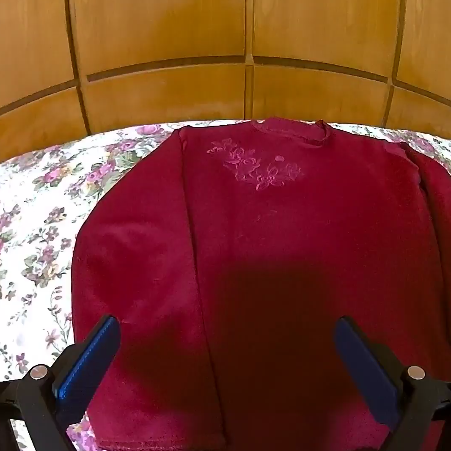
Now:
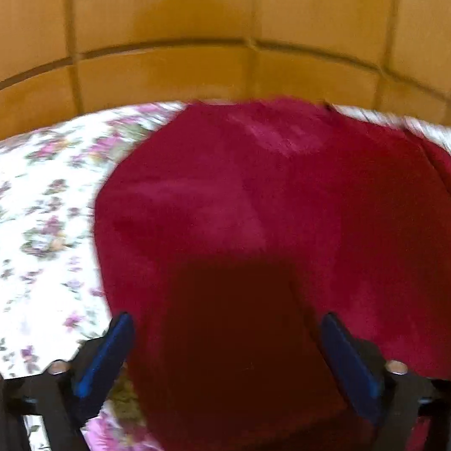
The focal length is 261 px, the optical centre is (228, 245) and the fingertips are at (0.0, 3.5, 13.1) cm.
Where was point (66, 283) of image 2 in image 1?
[51, 308]
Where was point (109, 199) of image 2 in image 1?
[87, 238]
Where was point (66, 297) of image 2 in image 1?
[49, 319]
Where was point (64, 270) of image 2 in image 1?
[51, 297]
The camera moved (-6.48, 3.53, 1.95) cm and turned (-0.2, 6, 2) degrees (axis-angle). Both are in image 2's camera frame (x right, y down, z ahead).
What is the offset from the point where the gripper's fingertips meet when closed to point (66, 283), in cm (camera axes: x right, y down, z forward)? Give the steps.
In image 1: (51, 308)
Lens distortion: too large to triangulate
Depth ≈ 15.4 cm
Right of the camera ≈ -11.2 cm
Down from the camera ≈ 2.6 cm
From the fingertips = (right, down, depth) - fingertips = (-11.2, 2.6, 15.4) - (0.0, 3.5, 13.1) = (-11.2, -0.9, 2.3) cm
If I closed now, would that point be between the fingertips? no
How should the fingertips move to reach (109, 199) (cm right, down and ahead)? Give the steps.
In image 1: (87, 238)
Lens distortion: too large to triangulate
Depth ≈ 20.1 cm
Right of the camera ≈ -9.9 cm
Down from the camera ≈ -3.8 cm
From the fingertips = (right, down, depth) - fingertips = (-9.9, -3.8, 20.1) - (0.0, 3.5, 13.1) = (-9.9, -7.3, 7.0) cm
If I closed now, would that point be between the fingertips? no
